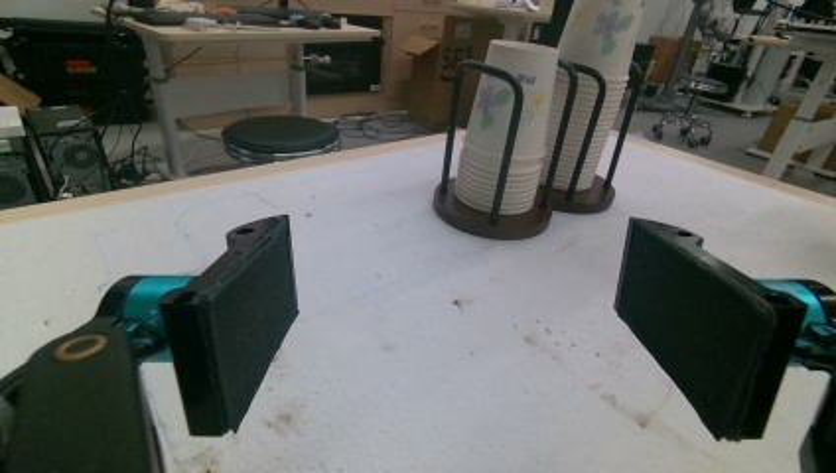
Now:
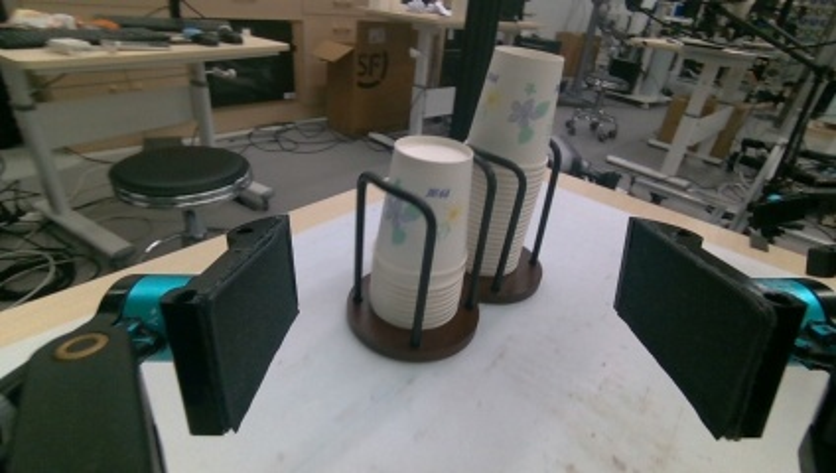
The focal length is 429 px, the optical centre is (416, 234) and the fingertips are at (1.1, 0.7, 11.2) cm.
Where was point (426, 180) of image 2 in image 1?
[516, 66]
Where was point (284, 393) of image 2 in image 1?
[380, 242]
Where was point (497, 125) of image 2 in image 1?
[583, 39]
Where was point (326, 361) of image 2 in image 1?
[414, 228]
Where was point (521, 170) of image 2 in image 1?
[602, 79]
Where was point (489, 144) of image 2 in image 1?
[574, 56]
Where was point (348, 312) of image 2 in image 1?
[434, 200]
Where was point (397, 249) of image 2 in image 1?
[484, 133]
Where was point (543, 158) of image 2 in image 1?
[624, 73]
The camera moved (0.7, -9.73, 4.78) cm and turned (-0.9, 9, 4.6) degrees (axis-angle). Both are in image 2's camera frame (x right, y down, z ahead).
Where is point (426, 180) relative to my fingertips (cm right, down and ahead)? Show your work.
Match in image 1: (516, 66)
Lens distortion: small
With the camera's turn undone = (516, 66) rotated by (0.9, -9, -4.6) degrees = (434, 57)
Shift in y = 57 − 180 = -123 px
Pixels from centre = 57 − 234 = -177 px
Depth = (focal length × move down − pixels from centre × move ahead) / shift = (429 × (-9.73) − (-177) × 4.78) / (-123) = (-4174.17 − (-846.06)) / (-123) = -3328.11 / (-123) = 27.1 cm
Right of the camera = (x − centre x) × depth / focal length = (426 − 416) × 27.1 / 429 = 0.6 cm
Down from the camera = (y − centre y) × depth / focal length = (180 − 234) × 27.1 / 429 = -3.4 cm
Offset = (right, down, depth) − fingertips = (0.6, -3.4, 27.1) − (1.1, 0.7, 11.2) = (-0.5, -4.1, 15.9) cm
Would the fingertips close on that exact spot? no
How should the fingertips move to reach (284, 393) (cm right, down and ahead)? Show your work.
Match in image 1: (380, 242)
Lens distortion: small
With the camera's turn undone = (380, 242) rotated by (0.9, -9, -4.6) degrees = (311, 241)
Shift in y = 241 − 393 = -152 px
Pixels from centre = 241 − 234 = 7 px
Depth = (focal length × move down − pixels from centre × move ahead) / shift = (429 × (-9.73) − 7 × 4.78) / (-152) = (-4174.17 − 33.46) / (-152) = -4207.63 / (-152) = 27.7 cm
Right of the camera = (x − centre x) × depth / focal length = (284 − 416) × 27.7 / 429 = -8.5 cm
Down from the camera = (y − centre y) × depth / focal length = (393 − 234) × 27.7 / 429 = 10.3 cm
Offset = (right, down, depth) − fingertips = (-8.5, 10.3, 27.7) − (1.1, 0.7, 11.2) = (-9.6, 9.6, 16.5) cm
Would the fingertips close on that exact spot? no
